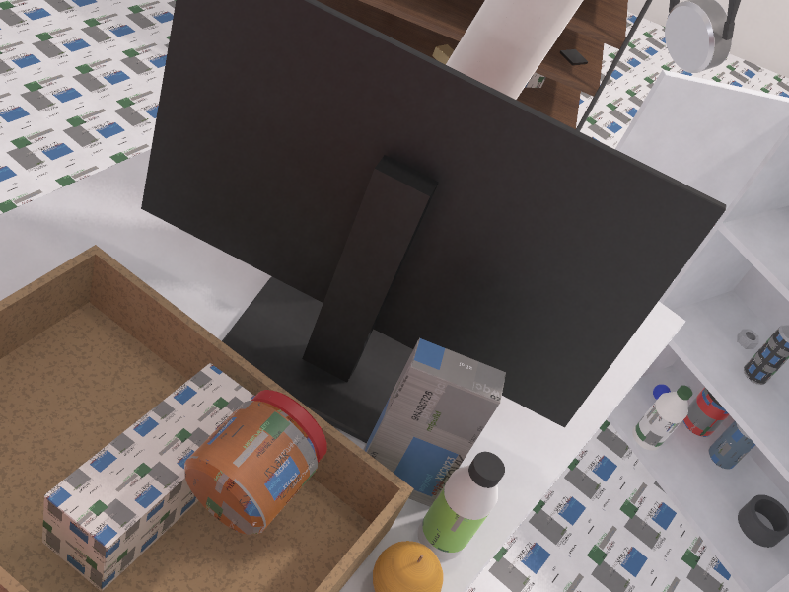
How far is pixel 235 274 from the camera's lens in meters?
1.09

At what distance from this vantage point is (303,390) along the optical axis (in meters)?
1.00

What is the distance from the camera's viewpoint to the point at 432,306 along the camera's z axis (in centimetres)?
95.1

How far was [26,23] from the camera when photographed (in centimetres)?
247.9

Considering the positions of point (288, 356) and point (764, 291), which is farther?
point (764, 291)

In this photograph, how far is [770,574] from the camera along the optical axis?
1.97m

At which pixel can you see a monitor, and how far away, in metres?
(403, 211), 0.859 metres

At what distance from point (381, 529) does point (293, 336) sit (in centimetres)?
27.7

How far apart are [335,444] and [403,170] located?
0.857 feet

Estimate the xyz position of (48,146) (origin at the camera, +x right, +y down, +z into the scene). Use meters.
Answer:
(-0.794, -0.343, 2.193)

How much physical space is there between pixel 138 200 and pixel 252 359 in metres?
0.27

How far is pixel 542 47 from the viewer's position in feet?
3.14

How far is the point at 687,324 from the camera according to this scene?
200.5cm

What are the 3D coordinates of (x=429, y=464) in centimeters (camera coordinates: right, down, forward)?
(3.4, 16.1, 91.5)

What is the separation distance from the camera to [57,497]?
2.505 feet

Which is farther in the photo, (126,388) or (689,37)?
(689,37)

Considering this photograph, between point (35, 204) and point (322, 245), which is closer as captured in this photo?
point (322, 245)

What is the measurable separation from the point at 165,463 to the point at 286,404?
0.12m
